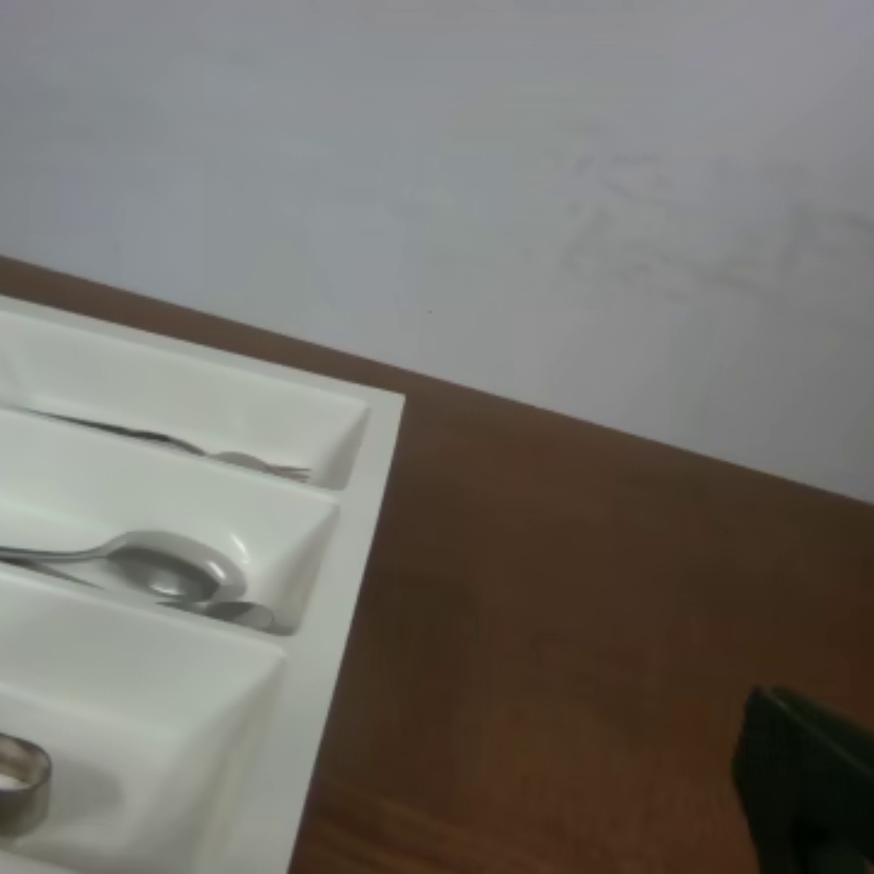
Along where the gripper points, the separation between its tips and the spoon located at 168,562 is 23.3 centimetres.
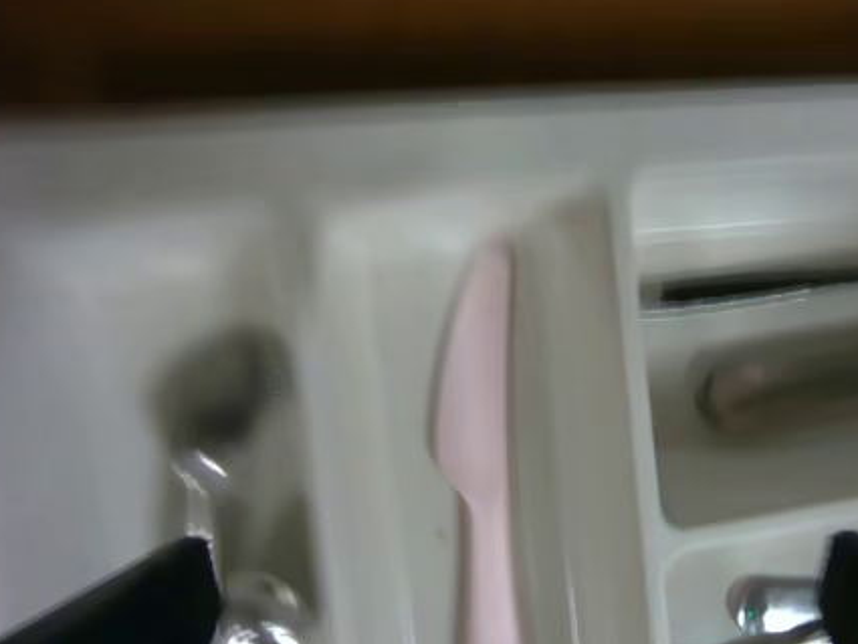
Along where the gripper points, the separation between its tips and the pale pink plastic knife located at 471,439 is 10.6 centimetres.
